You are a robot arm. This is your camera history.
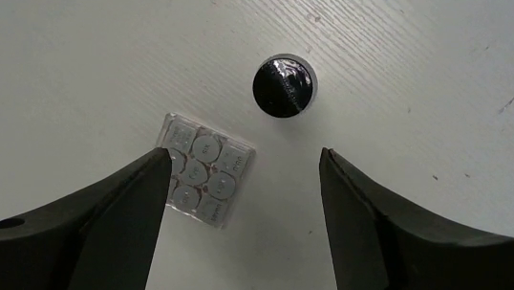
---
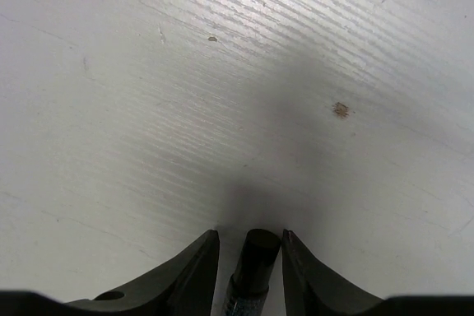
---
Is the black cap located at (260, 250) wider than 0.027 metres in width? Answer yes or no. No.
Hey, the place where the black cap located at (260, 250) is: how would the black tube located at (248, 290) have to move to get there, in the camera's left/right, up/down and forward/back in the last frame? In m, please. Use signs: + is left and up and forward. -0.006, 0.019, -0.007
